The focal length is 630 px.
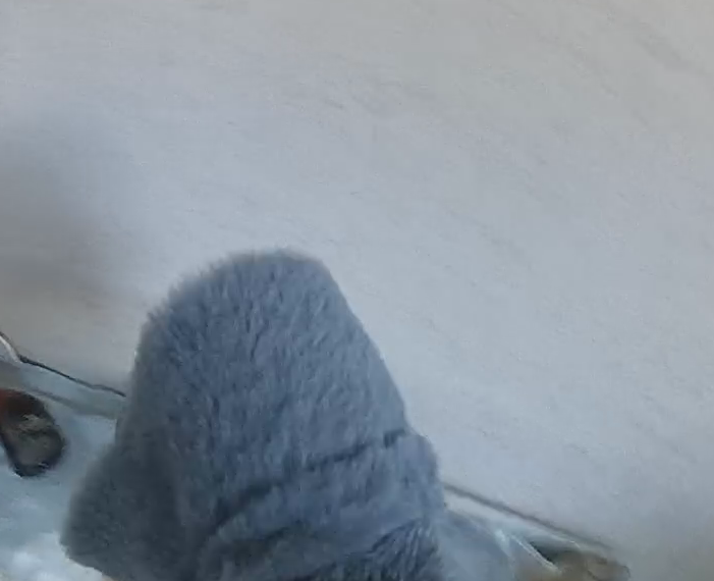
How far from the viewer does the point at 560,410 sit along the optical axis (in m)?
0.241

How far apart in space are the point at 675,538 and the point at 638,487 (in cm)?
4.9

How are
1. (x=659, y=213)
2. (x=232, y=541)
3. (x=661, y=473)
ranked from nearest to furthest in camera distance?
(x=232, y=541) → (x=659, y=213) → (x=661, y=473)

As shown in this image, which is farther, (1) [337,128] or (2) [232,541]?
(1) [337,128]

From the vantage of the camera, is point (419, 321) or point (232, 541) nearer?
point (232, 541)

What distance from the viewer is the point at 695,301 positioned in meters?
0.192

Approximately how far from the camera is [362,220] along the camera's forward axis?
22.0cm

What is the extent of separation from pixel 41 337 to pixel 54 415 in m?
0.063

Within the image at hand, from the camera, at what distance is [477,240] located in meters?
0.209

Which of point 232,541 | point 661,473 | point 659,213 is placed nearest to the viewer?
point 232,541

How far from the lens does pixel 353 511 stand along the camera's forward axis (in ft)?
0.306

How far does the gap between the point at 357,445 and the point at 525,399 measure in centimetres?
16.2

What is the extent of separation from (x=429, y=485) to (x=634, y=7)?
142mm

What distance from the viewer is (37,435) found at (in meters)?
0.314

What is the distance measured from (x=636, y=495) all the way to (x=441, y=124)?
18.9 cm

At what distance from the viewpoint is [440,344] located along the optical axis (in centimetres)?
24.0

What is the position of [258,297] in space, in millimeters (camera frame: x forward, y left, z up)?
(107, 17, -1)

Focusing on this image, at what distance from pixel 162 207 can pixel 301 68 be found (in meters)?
0.079

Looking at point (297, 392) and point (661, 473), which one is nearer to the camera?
point (297, 392)

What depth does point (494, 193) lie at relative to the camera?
0.198m

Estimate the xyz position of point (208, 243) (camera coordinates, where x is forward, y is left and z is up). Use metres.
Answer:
(0.238, 0.056, 0.020)

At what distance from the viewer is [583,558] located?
290 mm

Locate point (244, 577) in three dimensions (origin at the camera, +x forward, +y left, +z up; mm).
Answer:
(89, 17, -44)
